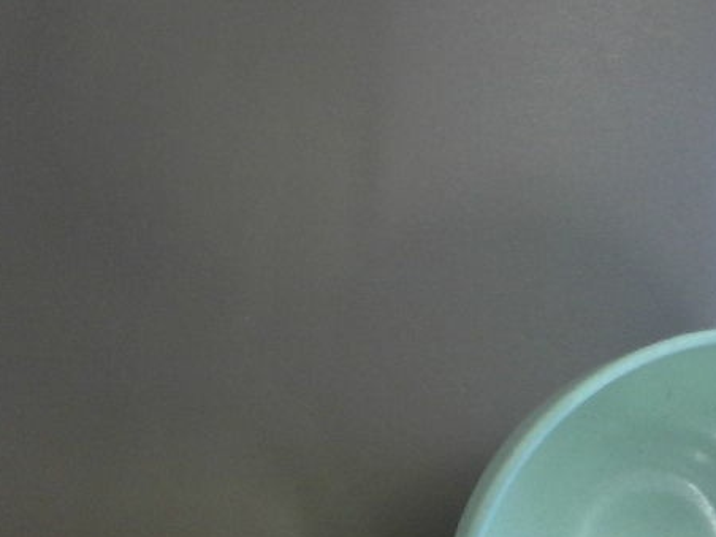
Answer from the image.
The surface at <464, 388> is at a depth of 8.9 inches.
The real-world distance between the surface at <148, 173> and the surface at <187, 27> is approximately 1.9 inches.
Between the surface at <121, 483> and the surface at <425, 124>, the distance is 5.5 inches.
